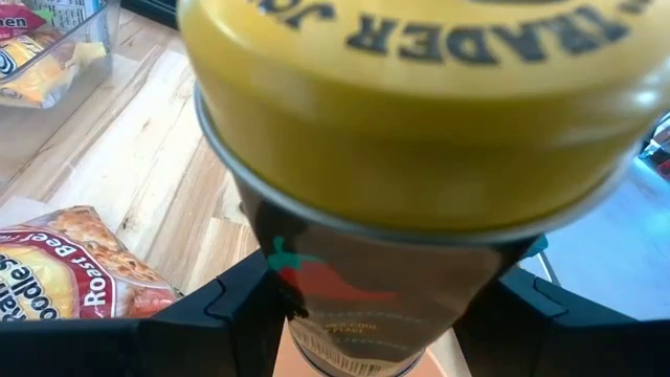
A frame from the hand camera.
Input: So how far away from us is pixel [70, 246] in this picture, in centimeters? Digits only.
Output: 18.4
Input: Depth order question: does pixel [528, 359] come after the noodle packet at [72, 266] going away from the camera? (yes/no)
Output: No.
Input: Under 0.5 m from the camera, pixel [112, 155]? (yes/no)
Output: Yes.
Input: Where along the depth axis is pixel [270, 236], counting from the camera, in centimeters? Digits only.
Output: 5.4
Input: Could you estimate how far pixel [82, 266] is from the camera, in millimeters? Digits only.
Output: 177
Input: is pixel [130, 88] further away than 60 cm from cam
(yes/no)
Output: No.
